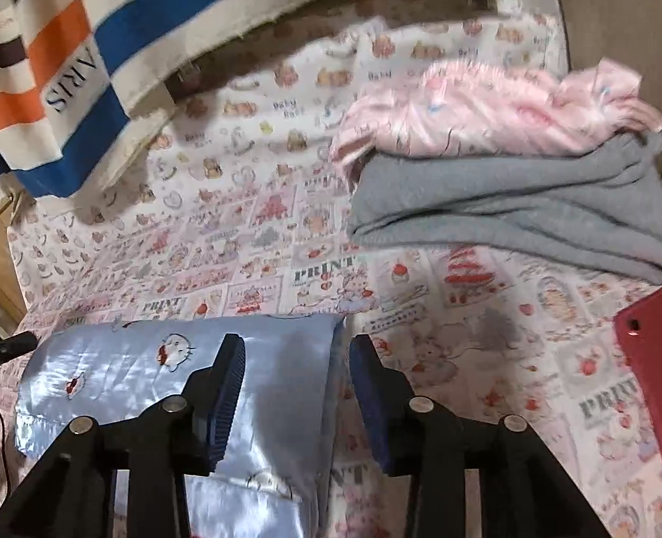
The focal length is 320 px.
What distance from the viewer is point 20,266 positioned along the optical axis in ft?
1.64

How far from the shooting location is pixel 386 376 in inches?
3.67

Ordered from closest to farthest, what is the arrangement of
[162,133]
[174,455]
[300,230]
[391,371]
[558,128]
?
[174,455], [391,371], [558,128], [300,230], [162,133]

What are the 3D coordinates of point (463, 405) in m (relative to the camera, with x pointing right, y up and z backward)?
(0.073, -0.073, -0.154)

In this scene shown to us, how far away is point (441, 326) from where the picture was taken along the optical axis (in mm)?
193

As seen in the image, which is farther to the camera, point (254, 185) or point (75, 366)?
point (254, 185)

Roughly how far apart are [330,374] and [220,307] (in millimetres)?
143

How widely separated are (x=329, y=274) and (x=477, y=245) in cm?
11.9

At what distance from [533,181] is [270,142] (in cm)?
33.2

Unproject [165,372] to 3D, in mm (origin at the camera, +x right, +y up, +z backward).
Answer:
(-101, -66, -175)

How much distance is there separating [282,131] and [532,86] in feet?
1.03

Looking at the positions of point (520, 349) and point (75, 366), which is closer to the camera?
point (520, 349)

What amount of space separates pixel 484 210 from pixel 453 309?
76 mm

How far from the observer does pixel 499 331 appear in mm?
176

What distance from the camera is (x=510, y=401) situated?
5.74 inches

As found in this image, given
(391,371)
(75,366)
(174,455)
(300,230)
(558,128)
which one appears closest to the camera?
(174,455)

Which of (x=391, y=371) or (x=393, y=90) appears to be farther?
(x=393, y=90)

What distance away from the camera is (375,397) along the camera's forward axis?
85mm

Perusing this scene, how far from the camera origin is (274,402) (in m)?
0.15

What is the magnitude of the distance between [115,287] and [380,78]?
0.44m

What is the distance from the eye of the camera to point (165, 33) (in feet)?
0.80

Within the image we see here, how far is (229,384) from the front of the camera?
91 millimetres

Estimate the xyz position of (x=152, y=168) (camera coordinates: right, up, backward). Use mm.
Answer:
(-268, 153, -419)
